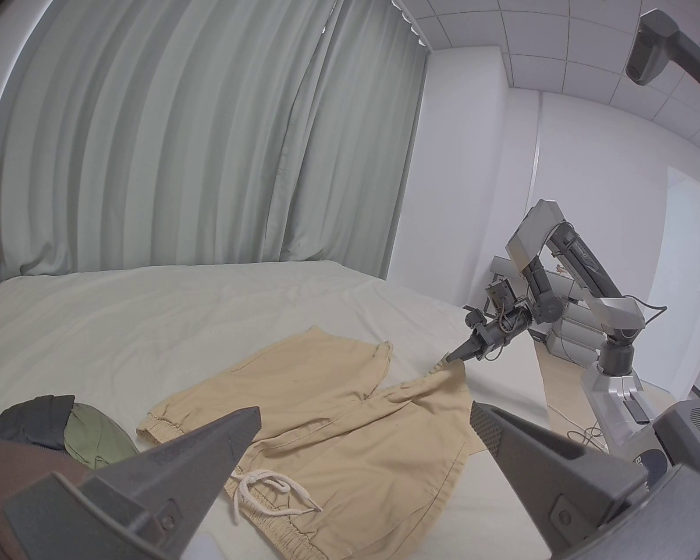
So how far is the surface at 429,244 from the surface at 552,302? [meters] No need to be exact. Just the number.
1.91
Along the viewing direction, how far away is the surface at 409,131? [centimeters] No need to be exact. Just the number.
201
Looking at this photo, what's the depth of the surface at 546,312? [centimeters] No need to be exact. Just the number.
36
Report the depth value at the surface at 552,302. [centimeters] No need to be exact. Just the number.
35
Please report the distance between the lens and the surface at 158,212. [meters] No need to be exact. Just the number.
0.84
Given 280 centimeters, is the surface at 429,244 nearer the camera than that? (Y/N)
Y
